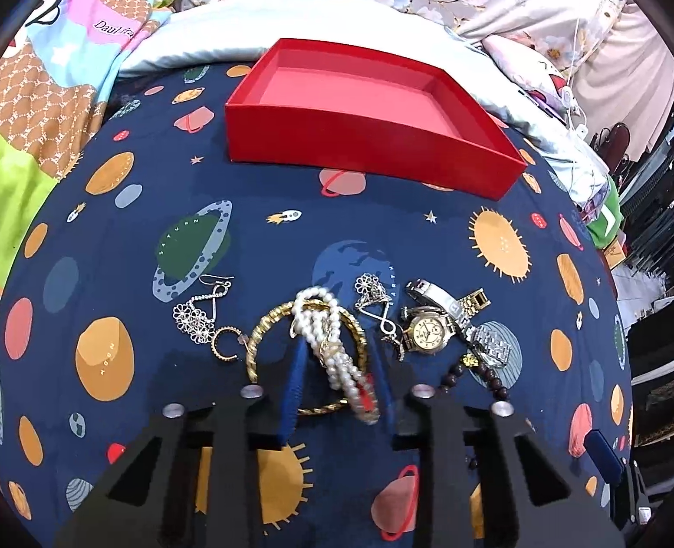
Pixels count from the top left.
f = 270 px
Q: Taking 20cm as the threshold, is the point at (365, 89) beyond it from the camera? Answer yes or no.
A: Yes
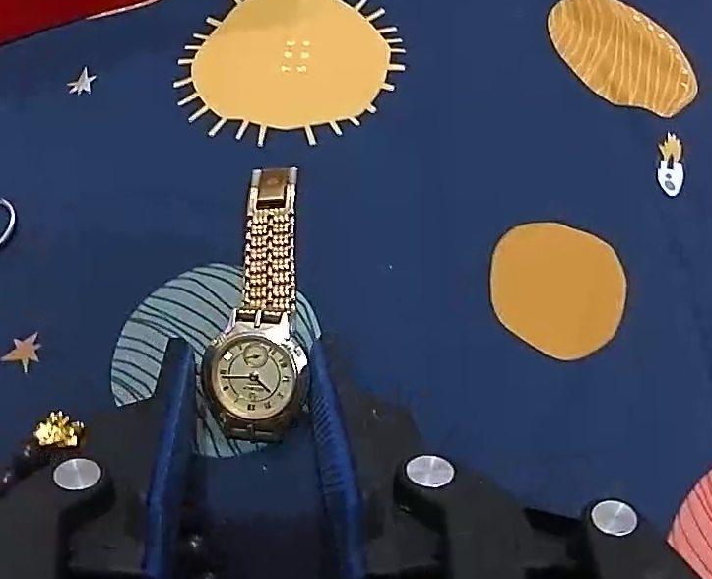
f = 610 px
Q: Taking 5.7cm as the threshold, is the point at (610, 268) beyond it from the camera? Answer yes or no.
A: Yes
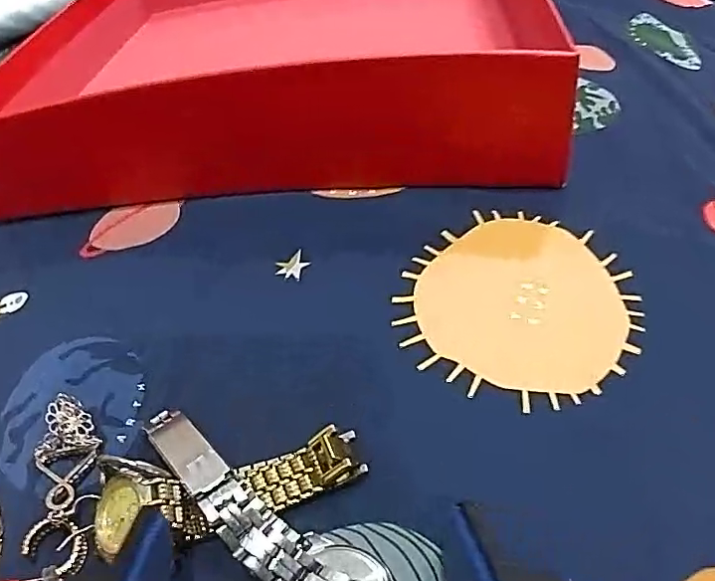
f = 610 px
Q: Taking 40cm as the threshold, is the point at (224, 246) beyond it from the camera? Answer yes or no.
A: No
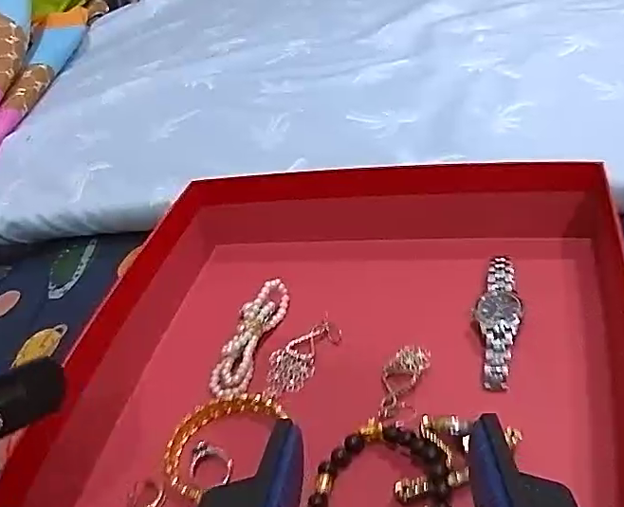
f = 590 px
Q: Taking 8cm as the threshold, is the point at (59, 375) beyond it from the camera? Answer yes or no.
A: Yes
